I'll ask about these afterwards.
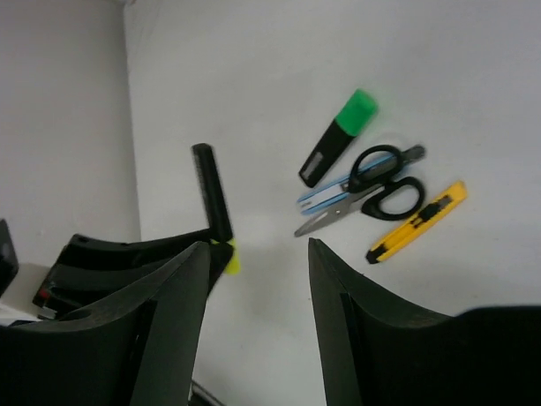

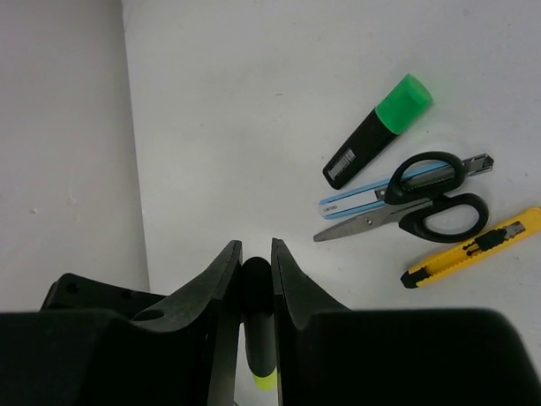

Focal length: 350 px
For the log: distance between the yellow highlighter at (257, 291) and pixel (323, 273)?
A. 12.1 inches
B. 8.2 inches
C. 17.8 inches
B
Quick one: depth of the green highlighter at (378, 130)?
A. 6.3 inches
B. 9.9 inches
B
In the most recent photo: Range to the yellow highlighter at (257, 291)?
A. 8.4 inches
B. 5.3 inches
B
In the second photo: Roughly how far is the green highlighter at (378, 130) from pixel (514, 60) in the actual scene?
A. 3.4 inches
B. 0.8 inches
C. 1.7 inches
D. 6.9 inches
A
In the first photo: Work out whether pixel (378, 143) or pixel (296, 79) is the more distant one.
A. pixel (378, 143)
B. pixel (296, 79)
B
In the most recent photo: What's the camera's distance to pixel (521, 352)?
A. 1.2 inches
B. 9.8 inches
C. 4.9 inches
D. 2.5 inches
A
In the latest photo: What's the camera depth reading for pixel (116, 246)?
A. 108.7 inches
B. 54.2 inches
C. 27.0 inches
C
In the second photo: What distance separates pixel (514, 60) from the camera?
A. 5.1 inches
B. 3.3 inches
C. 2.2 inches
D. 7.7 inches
D
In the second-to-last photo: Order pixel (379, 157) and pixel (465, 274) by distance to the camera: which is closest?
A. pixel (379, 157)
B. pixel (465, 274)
B
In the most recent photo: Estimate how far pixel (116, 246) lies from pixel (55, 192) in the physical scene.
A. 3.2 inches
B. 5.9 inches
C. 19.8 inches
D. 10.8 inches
B
